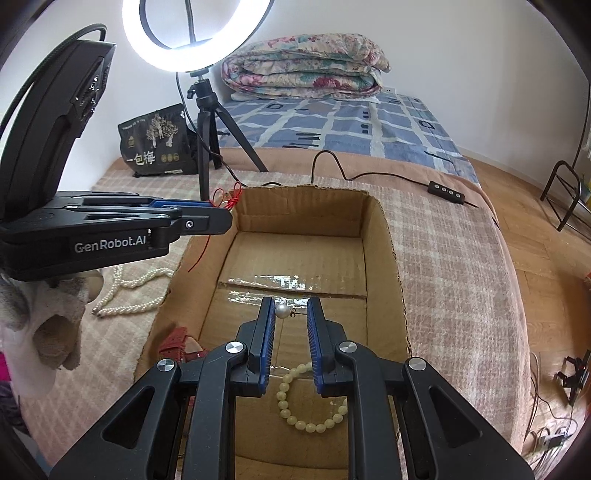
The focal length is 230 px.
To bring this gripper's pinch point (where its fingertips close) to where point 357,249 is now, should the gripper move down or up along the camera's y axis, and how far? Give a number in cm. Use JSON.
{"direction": "up", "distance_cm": 3.2}

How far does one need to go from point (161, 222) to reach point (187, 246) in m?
0.111

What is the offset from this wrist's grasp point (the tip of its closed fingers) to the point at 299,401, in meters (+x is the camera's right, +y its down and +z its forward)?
(0.005, 0.085, 0.016)

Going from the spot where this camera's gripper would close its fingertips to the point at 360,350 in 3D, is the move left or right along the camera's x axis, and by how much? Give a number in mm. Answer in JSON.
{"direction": "right", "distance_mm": 24}

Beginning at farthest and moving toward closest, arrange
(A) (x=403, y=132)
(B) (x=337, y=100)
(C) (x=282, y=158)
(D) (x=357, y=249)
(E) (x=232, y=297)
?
1. (B) (x=337, y=100)
2. (A) (x=403, y=132)
3. (C) (x=282, y=158)
4. (D) (x=357, y=249)
5. (E) (x=232, y=297)

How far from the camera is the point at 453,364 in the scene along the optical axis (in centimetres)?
14.7

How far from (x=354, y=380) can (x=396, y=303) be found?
0.330 ft

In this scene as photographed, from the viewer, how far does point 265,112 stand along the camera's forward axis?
704mm

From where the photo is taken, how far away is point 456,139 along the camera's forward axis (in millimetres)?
1070

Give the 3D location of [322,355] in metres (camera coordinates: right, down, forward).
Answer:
(0.011, 0.039, 0.073)

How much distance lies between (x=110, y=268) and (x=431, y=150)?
0.722 meters

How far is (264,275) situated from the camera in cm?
23.2

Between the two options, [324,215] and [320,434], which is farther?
[324,215]

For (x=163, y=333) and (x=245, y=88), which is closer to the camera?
(x=163, y=333)

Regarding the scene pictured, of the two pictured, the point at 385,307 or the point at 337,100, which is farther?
the point at 337,100

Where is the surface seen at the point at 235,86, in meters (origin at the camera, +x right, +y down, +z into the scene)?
(-0.261, -0.743, 0.850)

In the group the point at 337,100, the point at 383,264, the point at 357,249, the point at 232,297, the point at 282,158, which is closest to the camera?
the point at 383,264

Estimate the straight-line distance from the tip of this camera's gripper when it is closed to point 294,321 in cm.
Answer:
7.5

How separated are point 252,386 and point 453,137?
1.650 metres

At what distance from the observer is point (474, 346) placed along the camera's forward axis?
0.152m

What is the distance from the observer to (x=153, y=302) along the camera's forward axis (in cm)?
21.5

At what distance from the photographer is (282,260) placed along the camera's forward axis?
24.3 cm

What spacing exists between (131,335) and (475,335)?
14.36 inches

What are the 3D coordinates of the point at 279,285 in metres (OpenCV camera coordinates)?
(-0.012, 0.040, 0.222)

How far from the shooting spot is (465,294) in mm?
191

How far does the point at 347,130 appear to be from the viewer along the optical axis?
54.9 cm

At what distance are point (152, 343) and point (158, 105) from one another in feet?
2.796
